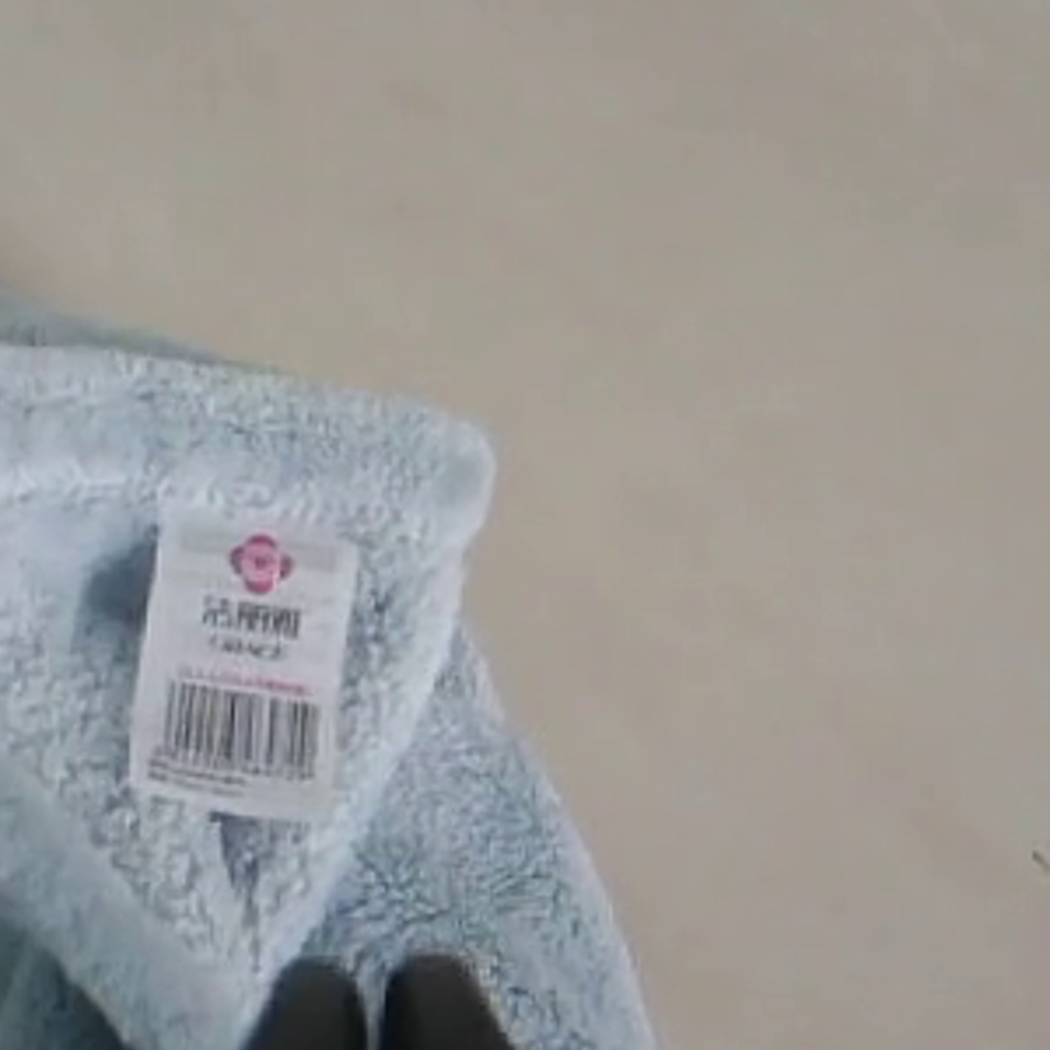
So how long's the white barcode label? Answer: That's around 0.045 meters.
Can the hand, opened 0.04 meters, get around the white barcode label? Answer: yes
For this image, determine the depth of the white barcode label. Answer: Looks like 0.251 meters.
